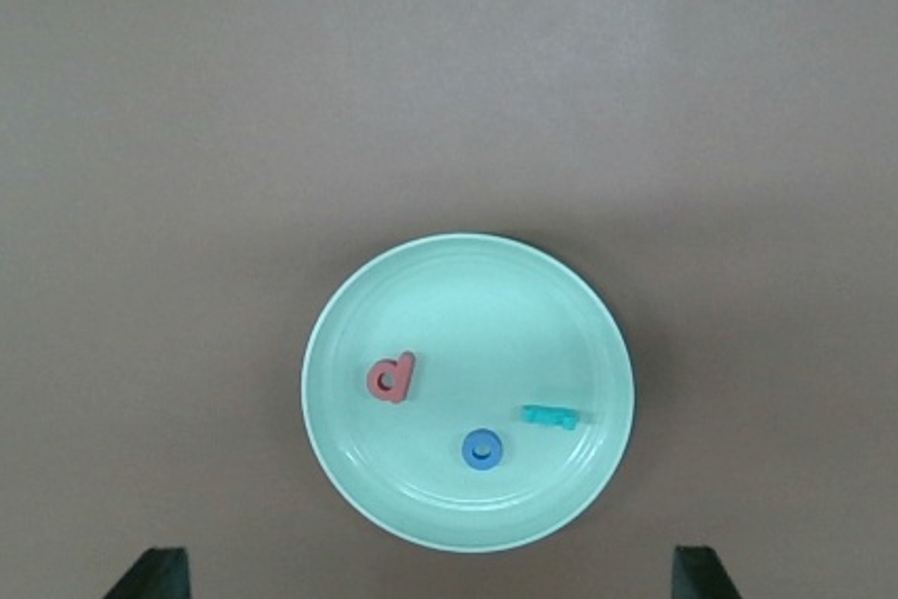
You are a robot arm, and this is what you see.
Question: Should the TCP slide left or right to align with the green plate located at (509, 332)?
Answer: right

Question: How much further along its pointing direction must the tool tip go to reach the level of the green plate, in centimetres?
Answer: 33.4

